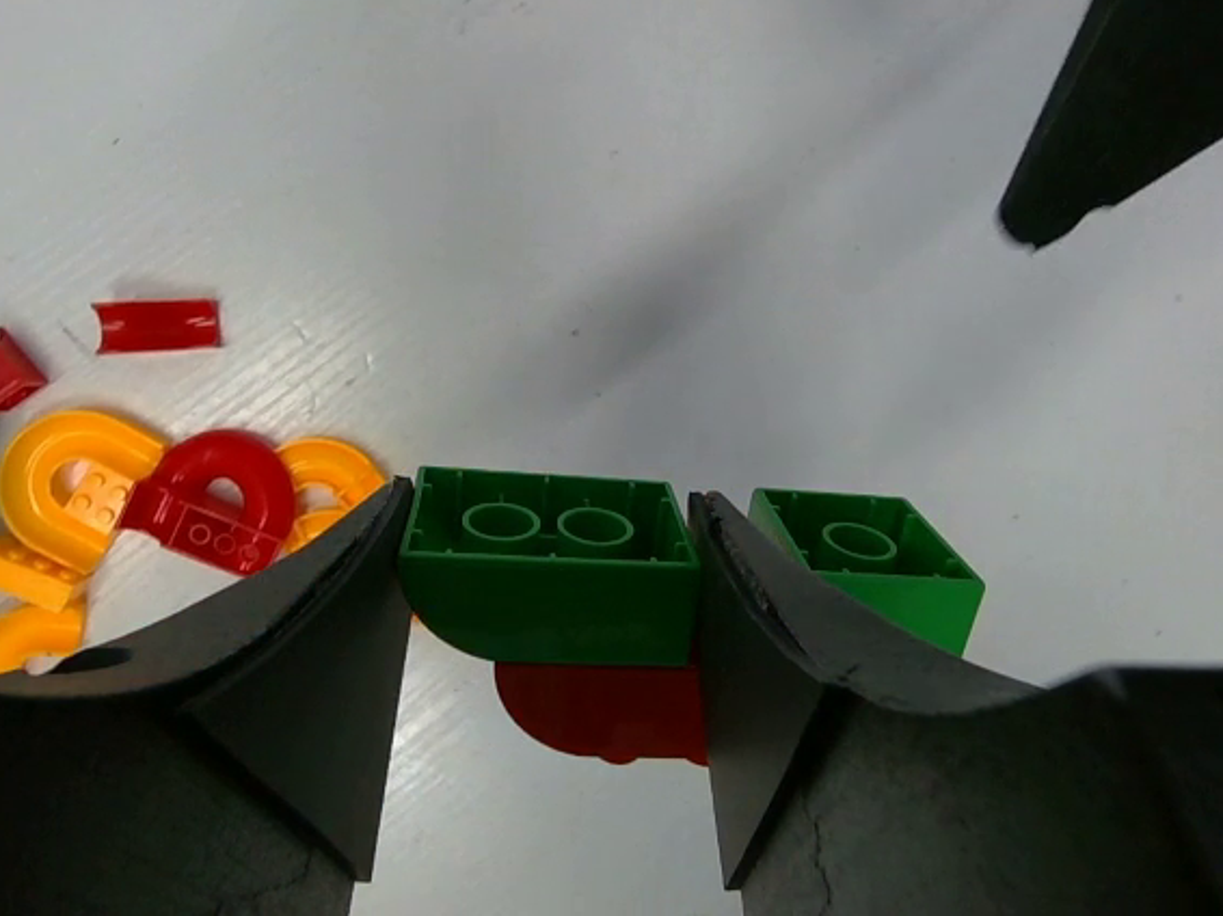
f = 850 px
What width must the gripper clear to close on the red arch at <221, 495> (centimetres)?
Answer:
4.7 centimeters
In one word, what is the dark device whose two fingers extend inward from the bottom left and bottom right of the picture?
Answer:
Gripper
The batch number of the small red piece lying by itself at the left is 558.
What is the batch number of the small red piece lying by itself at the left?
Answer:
558
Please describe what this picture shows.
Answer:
A dark gripper holds a green toy brick above a pale surface on which other red, green and yellow-orange toy pieces are lying.
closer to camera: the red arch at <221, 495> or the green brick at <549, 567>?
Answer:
The green brick
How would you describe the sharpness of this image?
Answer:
Slightly soft
